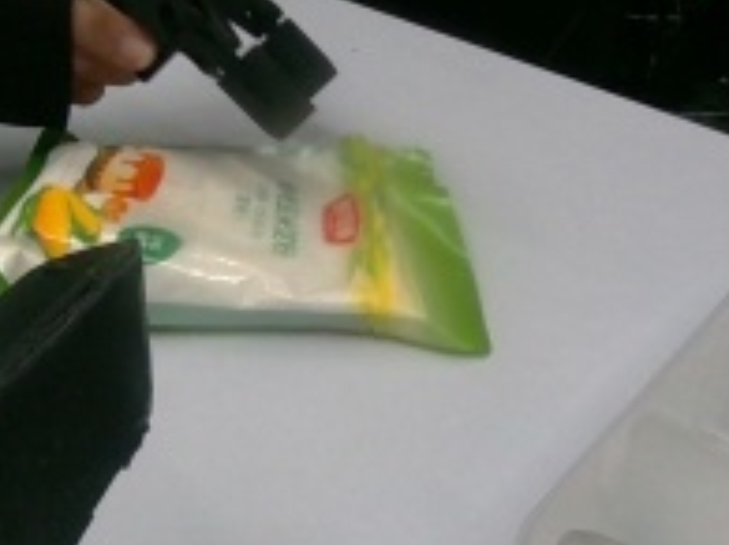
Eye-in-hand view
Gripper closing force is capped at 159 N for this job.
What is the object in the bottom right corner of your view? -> A translucent plastic container
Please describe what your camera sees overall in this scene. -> A plastic packet, mostly white with a green end and orange and yellow pictures, lies on a plain white surface. A hand with a black device reaches in from the top left, and part of a translucent container shows at the bottom right. A dark gripper part is at the lower left, and the view is rather blurry.
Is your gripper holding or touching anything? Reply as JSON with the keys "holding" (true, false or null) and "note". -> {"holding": null, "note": "A dark gripper part overlaps the packet in view, but it is not clear whether they are in contact."}
What's the camera's distance to the surface at (644, 80)? -> ~198.9 cm
Check which of the surface at (143, 229) and the surface at (319, 54) is farther from the camera. -> the surface at (319, 54)
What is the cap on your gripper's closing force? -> 159 N
